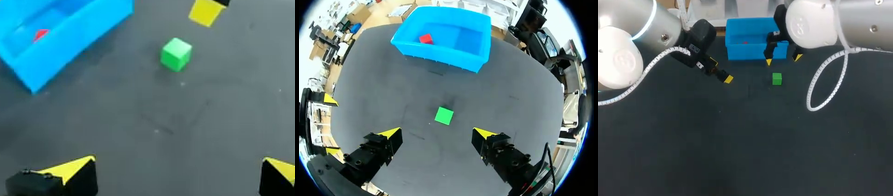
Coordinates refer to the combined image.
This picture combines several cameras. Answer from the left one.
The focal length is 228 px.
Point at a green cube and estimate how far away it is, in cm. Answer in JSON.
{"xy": [177, 53], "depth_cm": 30.3}
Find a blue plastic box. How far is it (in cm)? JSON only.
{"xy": [83, 35], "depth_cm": 30.3}
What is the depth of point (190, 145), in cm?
25.8
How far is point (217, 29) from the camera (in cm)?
38.8
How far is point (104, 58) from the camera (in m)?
0.319
